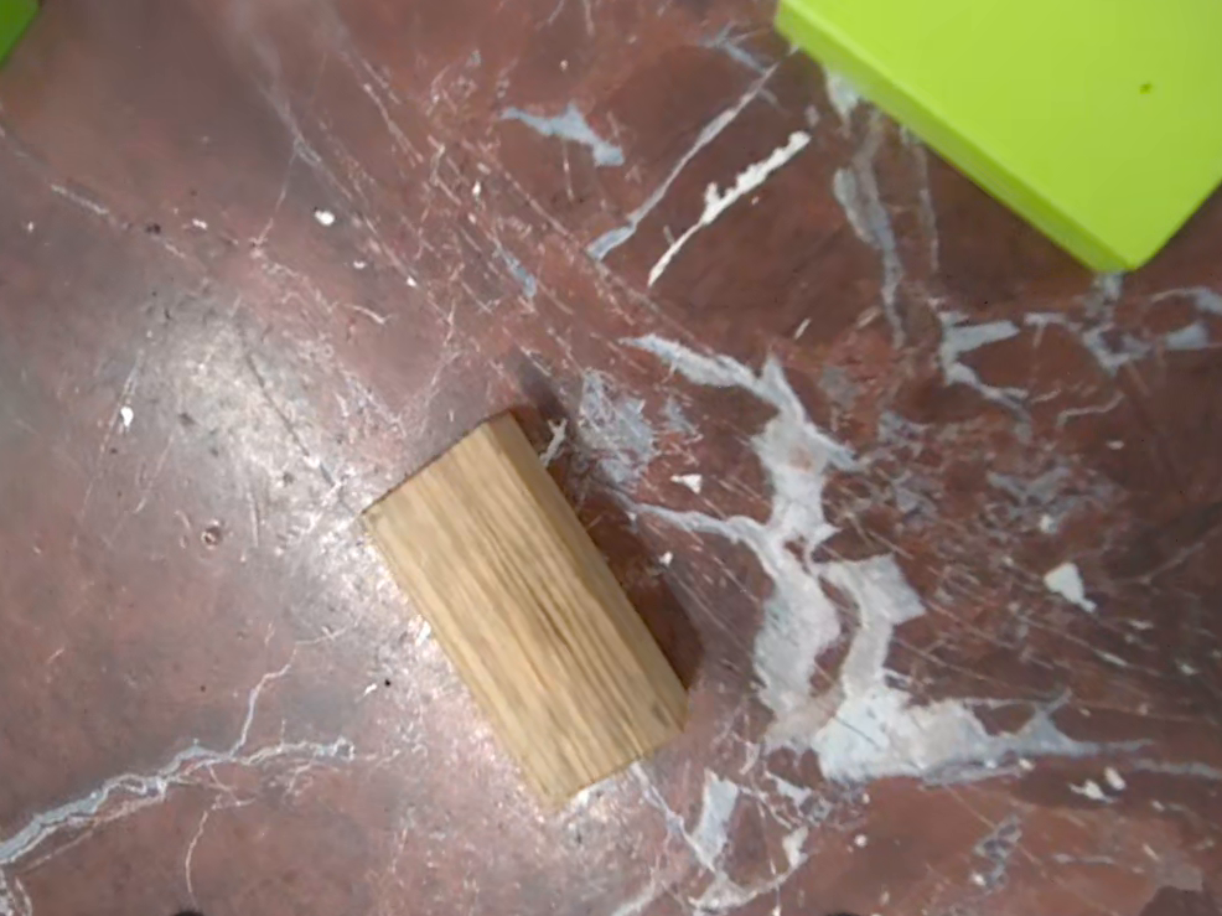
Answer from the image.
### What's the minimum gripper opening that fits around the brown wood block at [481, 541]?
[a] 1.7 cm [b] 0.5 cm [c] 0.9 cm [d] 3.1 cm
d

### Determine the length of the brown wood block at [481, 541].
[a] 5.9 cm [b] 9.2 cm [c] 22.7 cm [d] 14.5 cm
a

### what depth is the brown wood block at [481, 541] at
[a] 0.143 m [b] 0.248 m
a

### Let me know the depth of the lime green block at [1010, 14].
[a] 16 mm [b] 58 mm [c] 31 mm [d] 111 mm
d

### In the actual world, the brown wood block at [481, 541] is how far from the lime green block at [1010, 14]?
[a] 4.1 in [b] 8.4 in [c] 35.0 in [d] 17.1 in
a

